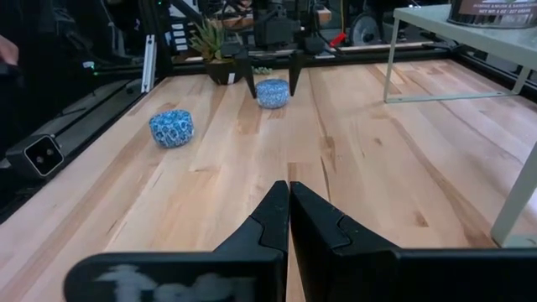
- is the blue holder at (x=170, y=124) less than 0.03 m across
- nope
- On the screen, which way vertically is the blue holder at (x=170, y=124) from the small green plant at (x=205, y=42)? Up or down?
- down
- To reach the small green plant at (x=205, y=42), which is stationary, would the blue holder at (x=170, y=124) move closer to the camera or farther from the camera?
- farther
